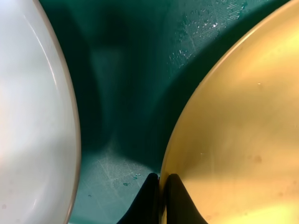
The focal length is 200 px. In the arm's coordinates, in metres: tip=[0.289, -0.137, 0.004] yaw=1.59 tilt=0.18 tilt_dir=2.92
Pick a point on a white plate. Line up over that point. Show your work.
White plate: pixel (13, 124)
Going straight down, the gripper lands at: (160, 174)
Error right in the image ≈ -0.062 m
Error up in the image ≈ 0.030 m
Image right, in the arm's axes = (cos(yaw), sin(yaw)) = (cos(1.59), sin(1.59)) = (-0.019, 1.000)
Image up, in the arm's axes = (-sin(yaw), cos(yaw)) = (-1.000, -0.019)
Move = error right · image right + error up · image up = -0.062 · (-0.019, 1.000) + 0.030 · (-1.000, -0.019) = (-0.029, -0.063) m
New position = tip + move = (0.289, -0.137) + (-0.029, -0.063) = (0.260, -0.200) m
Length of the move = √((-0.029)² + (-0.063)²) = 0.069 m
Lined up before the move (within 0.02 m)? 0.069 ≥ 0.02, so no
